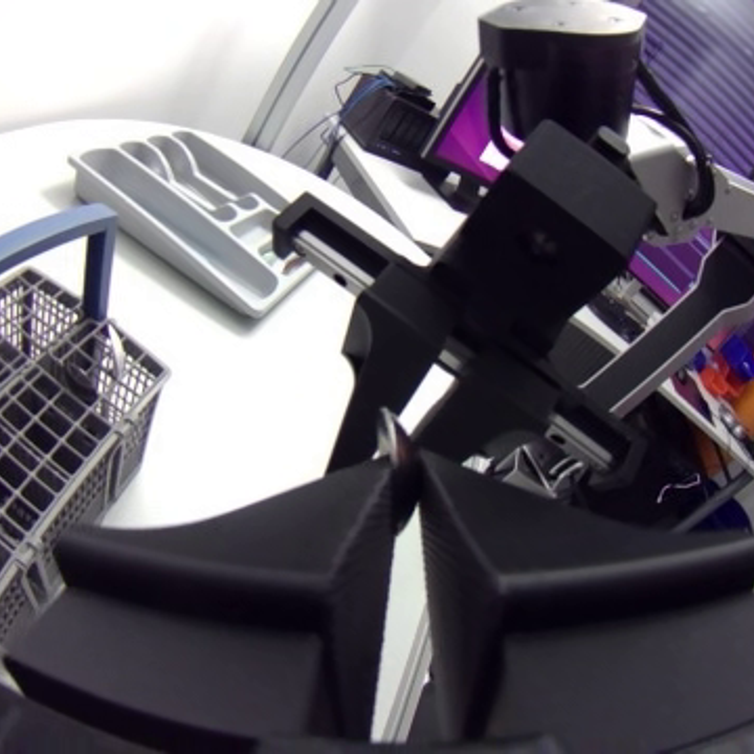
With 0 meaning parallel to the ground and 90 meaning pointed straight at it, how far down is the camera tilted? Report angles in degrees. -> About 36°.
